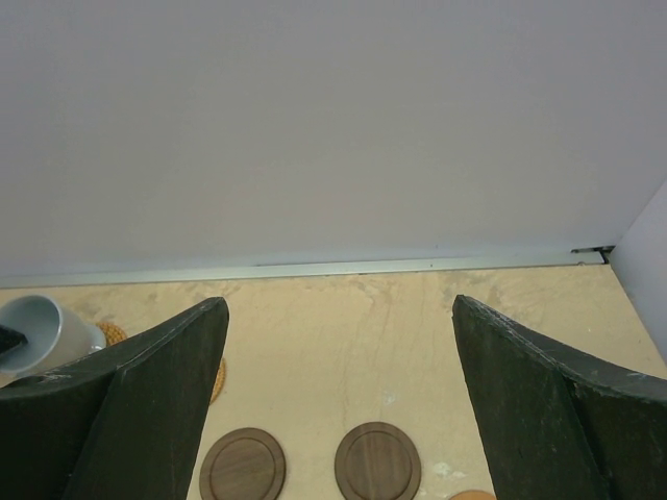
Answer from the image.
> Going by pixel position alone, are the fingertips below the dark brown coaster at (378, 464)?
Nope
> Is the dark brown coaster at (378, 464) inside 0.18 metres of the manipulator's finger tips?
Nope
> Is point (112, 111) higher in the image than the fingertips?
Yep
